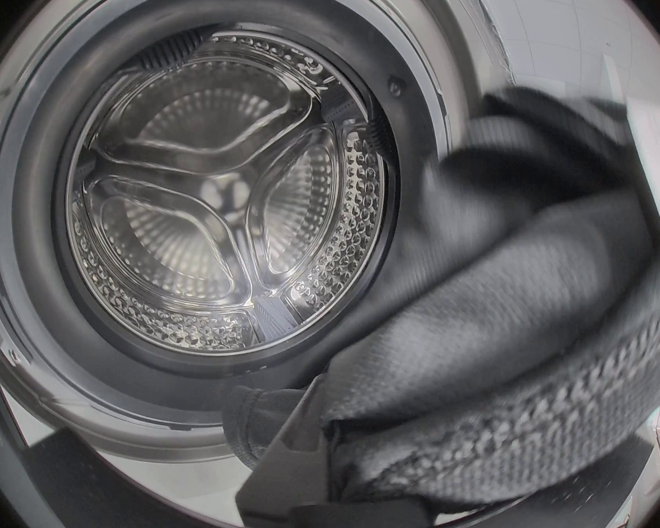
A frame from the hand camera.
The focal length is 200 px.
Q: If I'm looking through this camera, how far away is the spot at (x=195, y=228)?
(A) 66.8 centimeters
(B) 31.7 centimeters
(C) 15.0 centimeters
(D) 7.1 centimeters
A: B
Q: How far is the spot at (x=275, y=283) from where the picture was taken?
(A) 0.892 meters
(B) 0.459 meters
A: B
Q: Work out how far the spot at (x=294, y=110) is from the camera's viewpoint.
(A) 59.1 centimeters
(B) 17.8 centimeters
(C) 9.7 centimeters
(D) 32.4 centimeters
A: D
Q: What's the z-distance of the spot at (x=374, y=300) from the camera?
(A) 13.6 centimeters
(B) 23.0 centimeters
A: B
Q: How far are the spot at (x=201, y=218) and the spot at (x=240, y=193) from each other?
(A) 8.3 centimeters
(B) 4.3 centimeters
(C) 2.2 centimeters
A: A
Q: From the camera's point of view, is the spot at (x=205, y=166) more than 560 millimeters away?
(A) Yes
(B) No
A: B
